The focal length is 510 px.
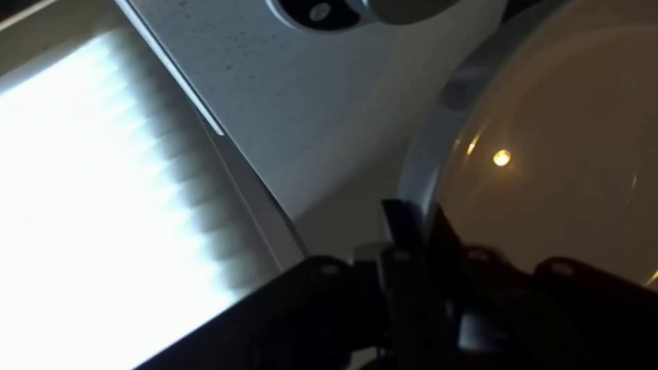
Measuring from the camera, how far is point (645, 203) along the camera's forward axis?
22.2 cm

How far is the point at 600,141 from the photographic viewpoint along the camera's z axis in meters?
0.208

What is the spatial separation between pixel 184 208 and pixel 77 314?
0.772ft

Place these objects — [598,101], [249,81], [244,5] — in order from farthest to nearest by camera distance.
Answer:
[249,81], [244,5], [598,101]

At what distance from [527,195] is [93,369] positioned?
796 mm

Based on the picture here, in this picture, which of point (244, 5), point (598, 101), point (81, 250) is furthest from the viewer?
point (81, 250)

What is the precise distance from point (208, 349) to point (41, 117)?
0.909 m

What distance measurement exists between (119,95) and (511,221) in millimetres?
825

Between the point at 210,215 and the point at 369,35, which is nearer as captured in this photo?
the point at 369,35

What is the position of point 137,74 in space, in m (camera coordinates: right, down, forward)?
(-0.345, -0.199, 0.896)

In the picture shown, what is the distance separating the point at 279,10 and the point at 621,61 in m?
0.218

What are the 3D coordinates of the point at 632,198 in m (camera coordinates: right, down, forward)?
(0.129, 0.006, 0.220)

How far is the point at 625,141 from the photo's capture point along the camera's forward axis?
0.211 meters

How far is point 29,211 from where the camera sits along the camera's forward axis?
2.702 feet

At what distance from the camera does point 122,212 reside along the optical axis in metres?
0.853

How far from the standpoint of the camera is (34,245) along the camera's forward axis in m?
0.813

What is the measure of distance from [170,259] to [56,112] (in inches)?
12.72

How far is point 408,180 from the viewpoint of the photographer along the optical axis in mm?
164

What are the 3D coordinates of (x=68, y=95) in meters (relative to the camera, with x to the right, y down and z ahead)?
(-0.455, -0.156, 0.867)

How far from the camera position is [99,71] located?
883 millimetres

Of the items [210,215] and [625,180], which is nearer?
[625,180]

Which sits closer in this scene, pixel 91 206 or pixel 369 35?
pixel 369 35

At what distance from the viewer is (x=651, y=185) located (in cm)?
22.0
